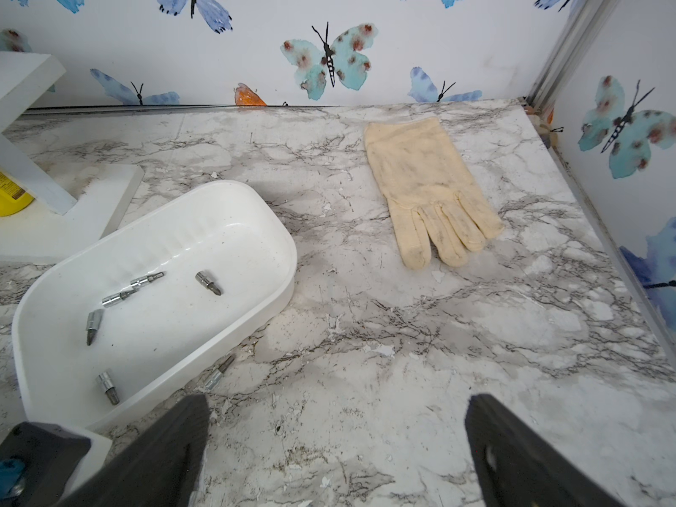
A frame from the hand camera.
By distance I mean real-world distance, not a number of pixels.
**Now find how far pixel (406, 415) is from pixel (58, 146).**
Roughly 627 mm in a straight line.

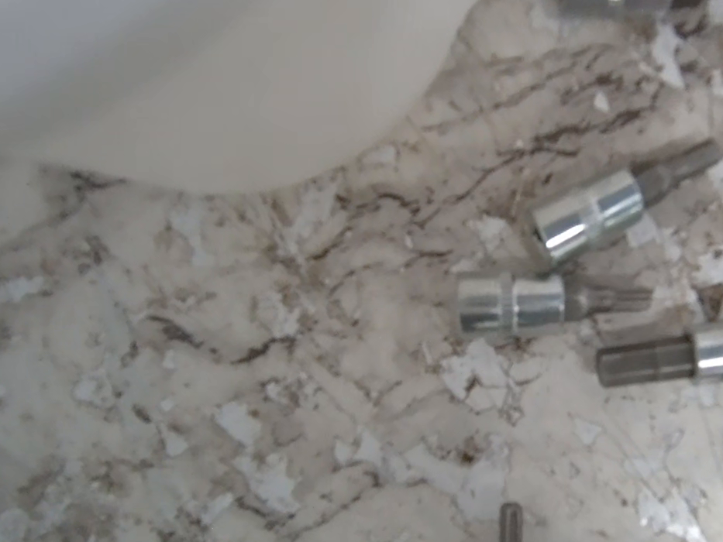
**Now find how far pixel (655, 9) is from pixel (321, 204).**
Roughly 65 mm in a straight line.

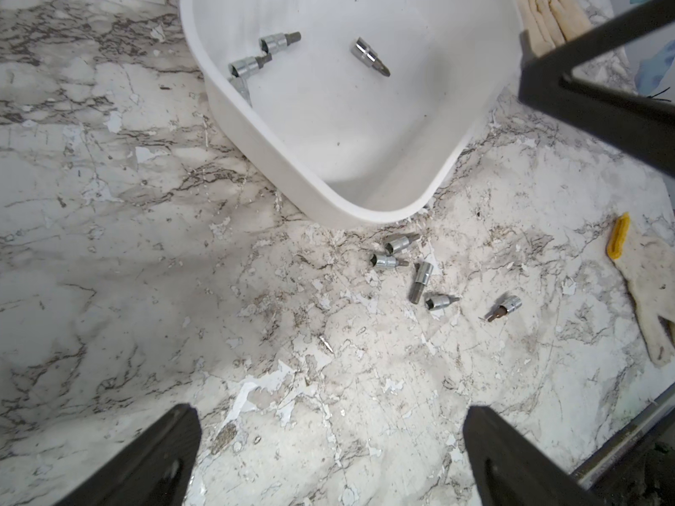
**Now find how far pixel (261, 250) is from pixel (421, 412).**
Roughly 168 mm in a straight line.

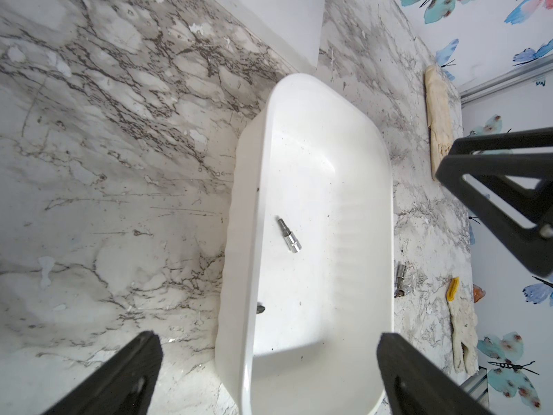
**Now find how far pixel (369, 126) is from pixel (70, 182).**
Roughly 231 mm in a straight line.

